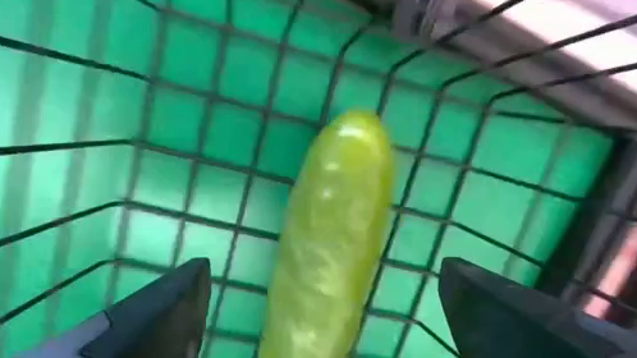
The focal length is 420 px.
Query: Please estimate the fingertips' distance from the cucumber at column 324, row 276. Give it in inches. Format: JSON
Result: {"answer_in": 2.5}
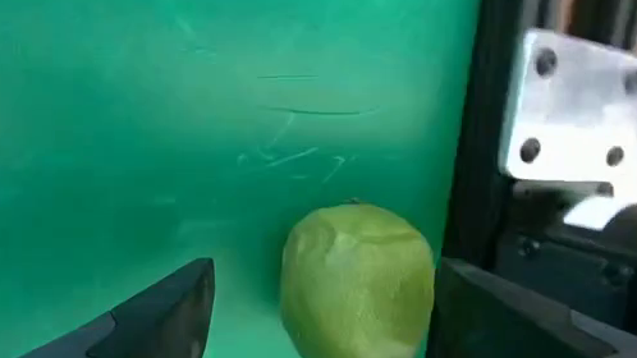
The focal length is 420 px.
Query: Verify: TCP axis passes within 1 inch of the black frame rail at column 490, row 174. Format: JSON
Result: {"answer": false}
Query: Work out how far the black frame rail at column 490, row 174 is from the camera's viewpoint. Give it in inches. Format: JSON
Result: {"answer_in": 6.6}
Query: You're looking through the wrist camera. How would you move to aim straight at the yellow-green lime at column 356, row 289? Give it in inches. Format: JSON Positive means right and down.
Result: {"right_in": 0.2, "down_in": 0.1}
